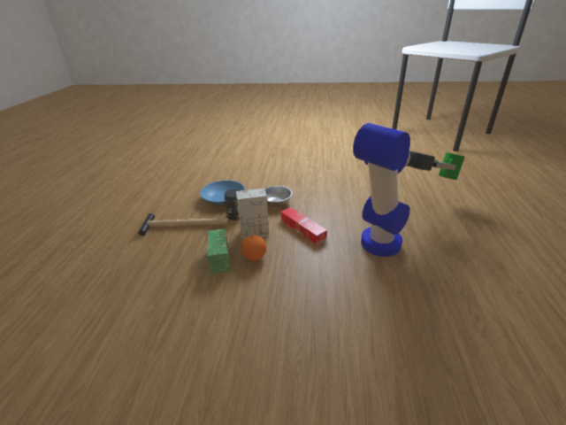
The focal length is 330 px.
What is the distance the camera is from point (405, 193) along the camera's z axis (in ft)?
4.562

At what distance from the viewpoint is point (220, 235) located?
41.68 inches

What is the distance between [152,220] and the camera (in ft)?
4.011

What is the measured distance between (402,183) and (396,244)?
49.9 cm

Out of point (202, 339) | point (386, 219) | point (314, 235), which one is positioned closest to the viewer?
point (202, 339)

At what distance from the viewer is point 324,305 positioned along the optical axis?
0.896m

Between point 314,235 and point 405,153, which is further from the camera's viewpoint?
point 314,235

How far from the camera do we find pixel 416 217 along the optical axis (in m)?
1.239

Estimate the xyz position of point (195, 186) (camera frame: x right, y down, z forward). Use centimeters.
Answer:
(-39.4, -11.7, 149.6)

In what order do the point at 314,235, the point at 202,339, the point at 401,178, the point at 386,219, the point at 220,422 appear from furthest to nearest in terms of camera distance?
1. the point at 401,178
2. the point at 314,235
3. the point at 386,219
4. the point at 202,339
5. the point at 220,422

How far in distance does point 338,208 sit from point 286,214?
22.9 cm

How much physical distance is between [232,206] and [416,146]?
114.2 cm

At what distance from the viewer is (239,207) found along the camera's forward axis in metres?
1.081

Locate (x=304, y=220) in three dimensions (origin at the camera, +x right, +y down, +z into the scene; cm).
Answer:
(7.6, 2.9, 117.1)

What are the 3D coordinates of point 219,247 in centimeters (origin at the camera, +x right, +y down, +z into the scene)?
(-19.0, 10.5, 100.6)

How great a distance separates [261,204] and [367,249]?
371 mm

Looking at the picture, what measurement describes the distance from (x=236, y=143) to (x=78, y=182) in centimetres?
82.0

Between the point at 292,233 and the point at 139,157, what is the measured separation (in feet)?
3.553

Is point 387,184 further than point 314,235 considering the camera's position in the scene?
No

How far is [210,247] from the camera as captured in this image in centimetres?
100.7

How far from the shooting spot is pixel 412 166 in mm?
1142

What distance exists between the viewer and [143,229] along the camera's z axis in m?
1.179
